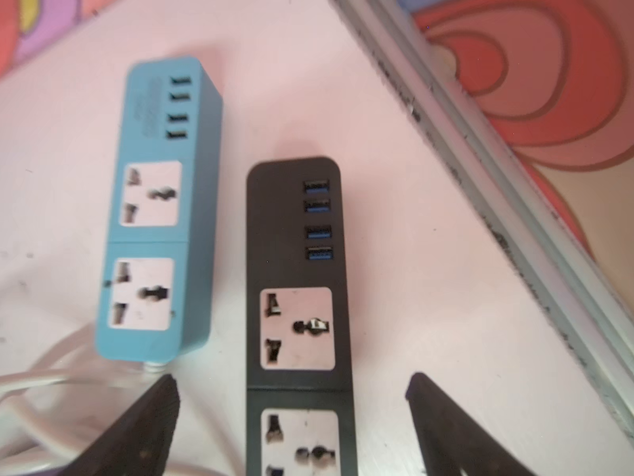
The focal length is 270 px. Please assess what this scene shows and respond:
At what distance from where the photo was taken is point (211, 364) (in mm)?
158

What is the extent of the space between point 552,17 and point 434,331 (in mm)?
156

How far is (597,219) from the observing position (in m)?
0.163

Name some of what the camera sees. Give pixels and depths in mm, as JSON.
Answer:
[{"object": "black power strip", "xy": [294, 230], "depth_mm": 135}, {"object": "blue power strip", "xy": [159, 198], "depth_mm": 143}]

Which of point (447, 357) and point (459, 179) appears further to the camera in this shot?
point (459, 179)

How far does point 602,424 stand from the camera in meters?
0.145

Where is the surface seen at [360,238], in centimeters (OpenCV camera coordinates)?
(2.5, 0.0, 16.4)

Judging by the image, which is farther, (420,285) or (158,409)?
(420,285)

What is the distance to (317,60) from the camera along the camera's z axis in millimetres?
184

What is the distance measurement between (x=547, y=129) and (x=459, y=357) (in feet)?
0.426

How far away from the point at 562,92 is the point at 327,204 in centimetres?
13.3

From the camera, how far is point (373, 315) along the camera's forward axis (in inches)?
6.17

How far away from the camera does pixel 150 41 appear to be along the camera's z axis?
19.4cm

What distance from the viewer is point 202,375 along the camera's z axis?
157 millimetres

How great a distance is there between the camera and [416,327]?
0.155 metres

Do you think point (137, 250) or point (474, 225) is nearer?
point (137, 250)

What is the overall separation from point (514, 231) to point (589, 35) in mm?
91

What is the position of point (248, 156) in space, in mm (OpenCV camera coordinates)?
(-47, -51, 175)
